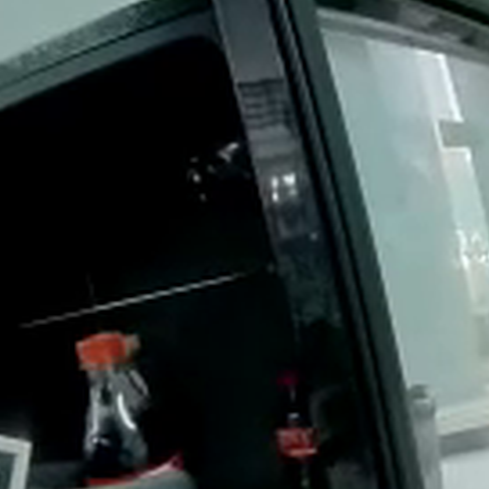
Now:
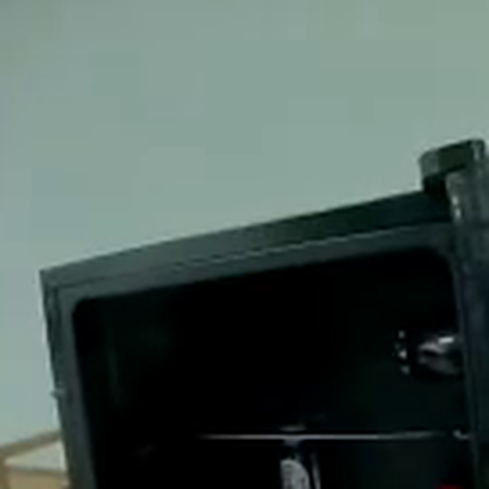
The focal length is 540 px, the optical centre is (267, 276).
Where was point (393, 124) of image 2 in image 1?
hidden
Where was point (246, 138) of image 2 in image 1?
hidden
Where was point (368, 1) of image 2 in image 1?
out of view
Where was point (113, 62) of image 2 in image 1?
out of view
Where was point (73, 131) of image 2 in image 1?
out of view
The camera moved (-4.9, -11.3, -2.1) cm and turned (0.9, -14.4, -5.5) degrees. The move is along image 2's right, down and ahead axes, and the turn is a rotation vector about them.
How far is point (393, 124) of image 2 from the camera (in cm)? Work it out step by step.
Same point in image 1: hidden, so can't triangulate
Depth by eye ≈ 104.2 cm
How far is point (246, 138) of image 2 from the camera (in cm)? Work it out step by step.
Same point in image 1: hidden, so can't triangulate
Depth by eye ≈ 116.5 cm
